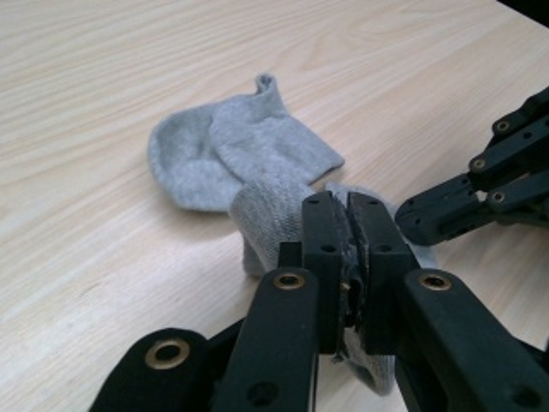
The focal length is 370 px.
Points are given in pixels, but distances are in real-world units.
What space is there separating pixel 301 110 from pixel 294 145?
0.053 m

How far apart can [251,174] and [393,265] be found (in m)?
0.133

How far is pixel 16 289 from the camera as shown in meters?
0.162

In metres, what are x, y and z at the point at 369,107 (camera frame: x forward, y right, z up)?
(0.259, 0.068, 0.070)

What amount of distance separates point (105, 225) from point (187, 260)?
0.043 m

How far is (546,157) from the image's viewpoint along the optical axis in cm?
16.4

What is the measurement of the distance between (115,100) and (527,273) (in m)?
0.259

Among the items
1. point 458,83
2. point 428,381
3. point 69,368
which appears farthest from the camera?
point 458,83

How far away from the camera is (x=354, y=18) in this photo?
33.4cm

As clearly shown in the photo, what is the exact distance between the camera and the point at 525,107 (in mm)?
167

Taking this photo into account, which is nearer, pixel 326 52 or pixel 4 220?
pixel 4 220

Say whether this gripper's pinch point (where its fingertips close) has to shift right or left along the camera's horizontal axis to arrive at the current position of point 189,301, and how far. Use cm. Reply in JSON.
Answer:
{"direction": "left", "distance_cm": 5.7}

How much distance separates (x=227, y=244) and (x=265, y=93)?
9.5cm

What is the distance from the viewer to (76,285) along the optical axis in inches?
6.51

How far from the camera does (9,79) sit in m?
0.236

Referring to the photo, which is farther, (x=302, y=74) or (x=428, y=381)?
(x=302, y=74)

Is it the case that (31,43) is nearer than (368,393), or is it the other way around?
(368,393)

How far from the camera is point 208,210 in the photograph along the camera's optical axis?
179 mm

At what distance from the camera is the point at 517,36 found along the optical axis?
35.6cm

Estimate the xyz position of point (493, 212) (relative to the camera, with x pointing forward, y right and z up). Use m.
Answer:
(0.157, 0.098, -0.003)

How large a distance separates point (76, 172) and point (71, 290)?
2.61 inches

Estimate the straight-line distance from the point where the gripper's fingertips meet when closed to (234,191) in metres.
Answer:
0.090

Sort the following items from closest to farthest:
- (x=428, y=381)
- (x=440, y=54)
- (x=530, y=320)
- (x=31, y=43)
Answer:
1. (x=428, y=381)
2. (x=530, y=320)
3. (x=31, y=43)
4. (x=440, y=54)

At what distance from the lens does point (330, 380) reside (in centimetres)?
15.0

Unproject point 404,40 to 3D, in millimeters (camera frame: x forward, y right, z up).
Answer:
(322, 116, 148)

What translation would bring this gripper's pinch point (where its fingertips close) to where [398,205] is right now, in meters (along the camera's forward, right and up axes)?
(0.097, 0.052, 0.008)

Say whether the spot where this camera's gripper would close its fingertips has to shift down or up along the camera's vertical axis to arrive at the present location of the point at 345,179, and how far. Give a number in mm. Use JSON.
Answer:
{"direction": "up", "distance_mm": 23}
